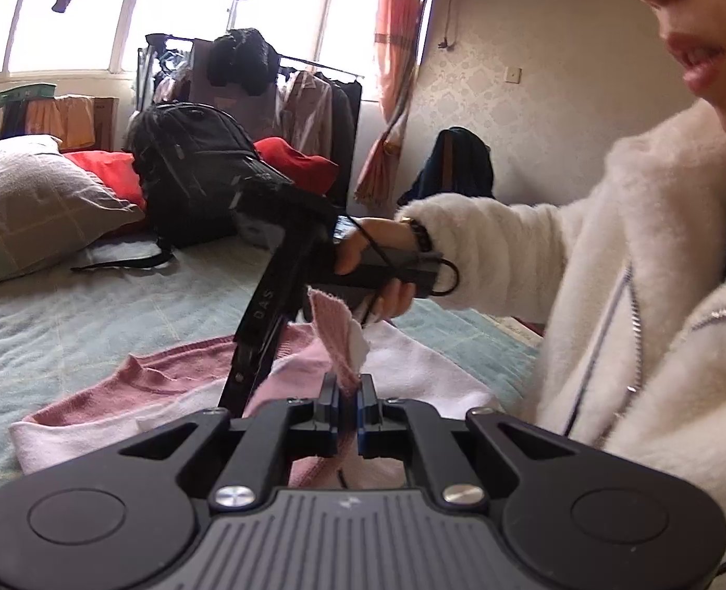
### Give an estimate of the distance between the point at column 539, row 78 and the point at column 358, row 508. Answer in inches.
Straight line: 79.6 in.

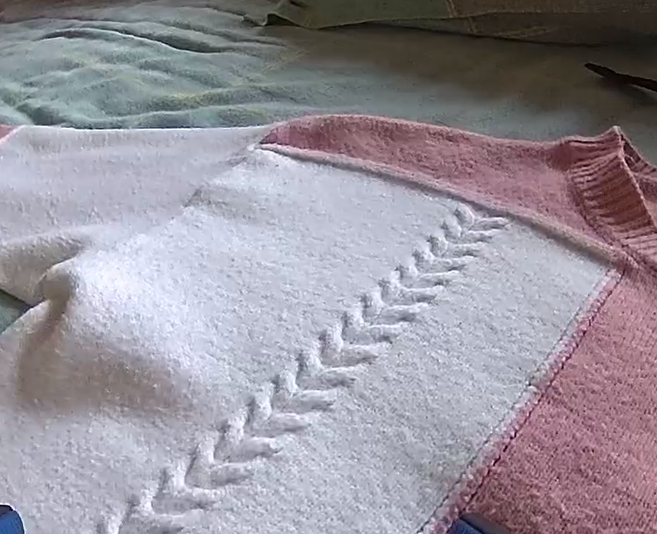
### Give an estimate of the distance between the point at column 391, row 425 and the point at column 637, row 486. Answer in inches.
Straight line: 2.7 in.

